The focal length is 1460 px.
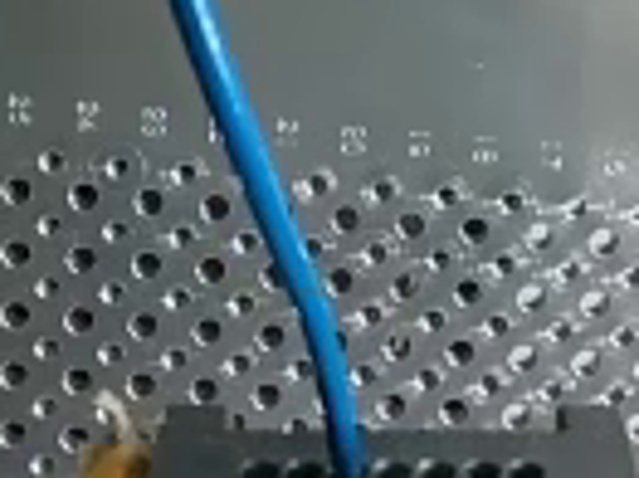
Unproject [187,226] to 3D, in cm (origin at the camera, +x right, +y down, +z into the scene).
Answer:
(-4.0, -0.4, 45.1)

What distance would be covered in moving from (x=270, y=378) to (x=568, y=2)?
14.7 centimetres

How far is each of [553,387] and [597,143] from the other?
8.0cm

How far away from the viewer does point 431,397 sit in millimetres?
465

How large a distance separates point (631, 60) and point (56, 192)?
17.7cm

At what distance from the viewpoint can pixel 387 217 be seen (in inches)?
17.65

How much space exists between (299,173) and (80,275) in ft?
0.248

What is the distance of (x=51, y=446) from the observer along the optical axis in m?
0.471

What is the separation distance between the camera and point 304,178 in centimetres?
44.5

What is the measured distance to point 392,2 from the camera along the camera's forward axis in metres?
0.430

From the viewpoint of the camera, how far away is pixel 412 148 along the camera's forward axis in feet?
1.450

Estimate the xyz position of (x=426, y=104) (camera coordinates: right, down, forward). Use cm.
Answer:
(3.2, -4.0, 43.8)

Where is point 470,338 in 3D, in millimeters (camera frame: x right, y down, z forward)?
(48, 31, 458)

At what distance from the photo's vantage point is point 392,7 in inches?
16.96

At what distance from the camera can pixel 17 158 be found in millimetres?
446

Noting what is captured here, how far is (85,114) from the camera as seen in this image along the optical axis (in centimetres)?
44.2

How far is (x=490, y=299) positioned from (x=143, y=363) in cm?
11.1

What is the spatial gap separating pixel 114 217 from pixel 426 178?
9.6 centimetres
